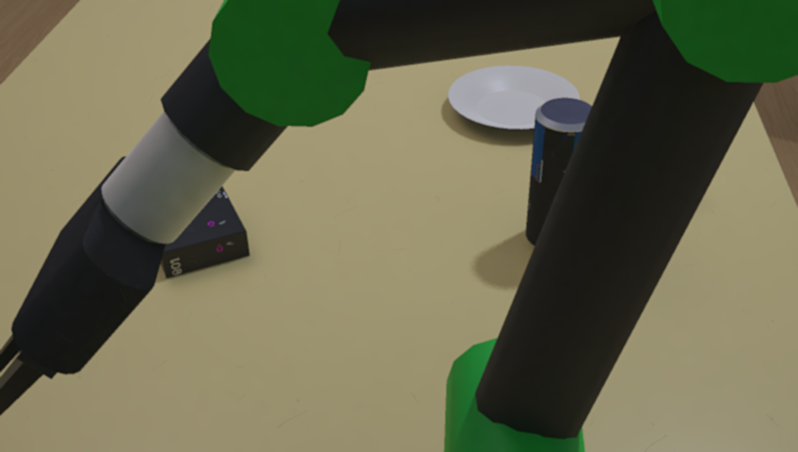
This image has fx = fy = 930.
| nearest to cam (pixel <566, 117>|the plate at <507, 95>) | pixel <566, 117> |
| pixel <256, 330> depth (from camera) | 75.8cm |
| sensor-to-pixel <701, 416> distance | 67.8cm |
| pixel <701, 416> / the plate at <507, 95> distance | 49.1cm |
